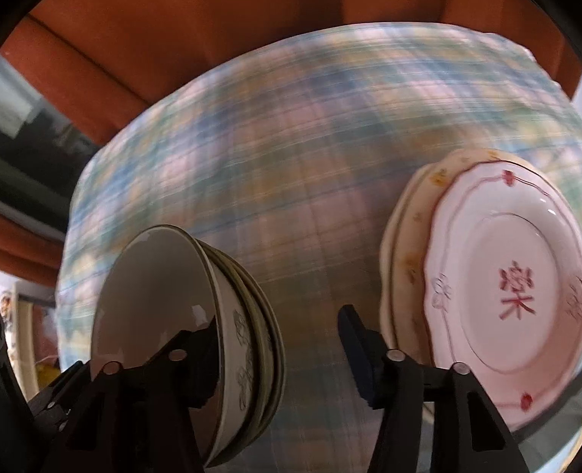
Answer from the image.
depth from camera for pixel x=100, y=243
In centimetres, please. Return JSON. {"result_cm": 26.8}
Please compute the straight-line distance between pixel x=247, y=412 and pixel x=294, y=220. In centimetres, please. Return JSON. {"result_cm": 14.7}
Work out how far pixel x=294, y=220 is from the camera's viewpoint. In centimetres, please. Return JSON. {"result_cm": 19.2}
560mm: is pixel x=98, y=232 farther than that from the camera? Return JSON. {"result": false}
